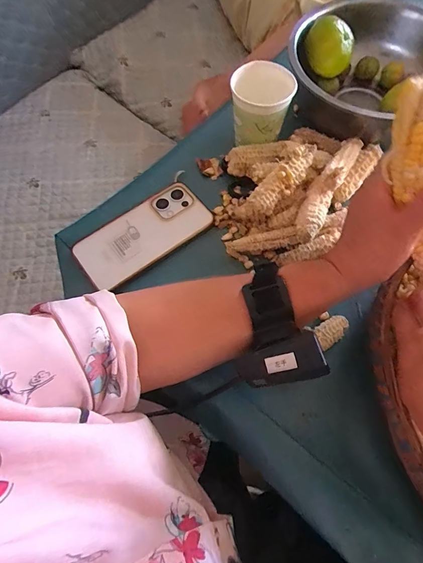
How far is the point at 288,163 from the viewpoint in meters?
0.353

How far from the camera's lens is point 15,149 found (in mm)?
861

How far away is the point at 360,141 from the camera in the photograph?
15.77 inches

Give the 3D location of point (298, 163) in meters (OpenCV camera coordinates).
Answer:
(0.092, -0.125, 0.356)

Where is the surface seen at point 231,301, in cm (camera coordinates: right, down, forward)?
(1.6, 1.6, 27.5)

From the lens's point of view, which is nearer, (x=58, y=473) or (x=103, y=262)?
(x=58, y=473)

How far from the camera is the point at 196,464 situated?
1.355ft

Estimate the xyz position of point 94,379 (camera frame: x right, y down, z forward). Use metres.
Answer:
(-0.086, 0.072, 0.246)

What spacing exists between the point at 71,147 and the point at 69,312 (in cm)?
69.2

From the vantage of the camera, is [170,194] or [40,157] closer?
[170,194]

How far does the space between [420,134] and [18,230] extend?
0.733 metres

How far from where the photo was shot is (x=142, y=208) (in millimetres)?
396

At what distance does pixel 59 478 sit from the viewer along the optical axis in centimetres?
20.1

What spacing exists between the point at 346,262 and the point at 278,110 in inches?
8.18

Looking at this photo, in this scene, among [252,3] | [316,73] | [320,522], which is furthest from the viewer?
[252,3]

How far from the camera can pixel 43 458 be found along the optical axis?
0.194 m

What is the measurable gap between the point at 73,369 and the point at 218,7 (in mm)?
899

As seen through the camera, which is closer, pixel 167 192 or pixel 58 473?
pixel 58 473

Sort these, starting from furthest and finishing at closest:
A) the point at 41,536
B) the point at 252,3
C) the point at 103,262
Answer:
1. the point at 252,3
2. the point at 103,262
3. the point at 41,536

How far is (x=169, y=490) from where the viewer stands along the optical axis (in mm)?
244

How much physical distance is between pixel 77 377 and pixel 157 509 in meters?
0.111

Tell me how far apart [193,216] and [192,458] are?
11.74 inches

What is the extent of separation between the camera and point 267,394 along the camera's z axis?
316 millimetres
